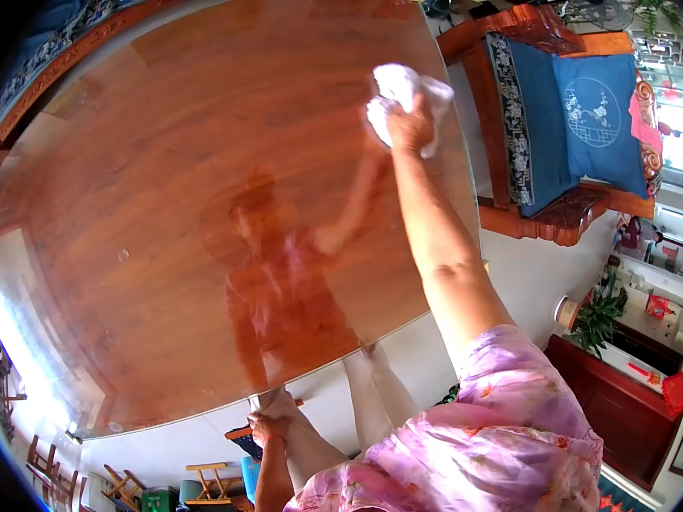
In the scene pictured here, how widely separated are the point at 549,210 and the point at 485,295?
3.161ft

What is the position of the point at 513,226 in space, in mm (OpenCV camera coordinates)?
(711, -124, 918)

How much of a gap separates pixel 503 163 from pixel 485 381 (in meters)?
0.92

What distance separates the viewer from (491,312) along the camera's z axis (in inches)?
9.40

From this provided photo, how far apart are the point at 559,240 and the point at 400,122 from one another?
77.9 centimetres

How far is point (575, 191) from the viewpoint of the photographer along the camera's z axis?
0.91m

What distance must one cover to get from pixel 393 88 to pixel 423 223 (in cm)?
26.5

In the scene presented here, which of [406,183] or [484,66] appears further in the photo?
[484,66]

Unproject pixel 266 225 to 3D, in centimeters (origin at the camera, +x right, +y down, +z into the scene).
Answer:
(-13.1, -5.3, 44.0)

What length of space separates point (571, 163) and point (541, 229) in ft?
1.55

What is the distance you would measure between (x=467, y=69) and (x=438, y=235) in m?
0.89

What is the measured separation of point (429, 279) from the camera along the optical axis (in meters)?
0.32

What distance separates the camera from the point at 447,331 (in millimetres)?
275

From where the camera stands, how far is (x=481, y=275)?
27.6 centimetres

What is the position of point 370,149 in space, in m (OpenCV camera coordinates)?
(0.055, -0.211, 0.489)

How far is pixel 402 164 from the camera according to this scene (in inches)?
15.06

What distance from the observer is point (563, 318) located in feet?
6.68

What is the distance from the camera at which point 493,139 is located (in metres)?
0.81

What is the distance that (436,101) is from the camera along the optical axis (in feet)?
1.34
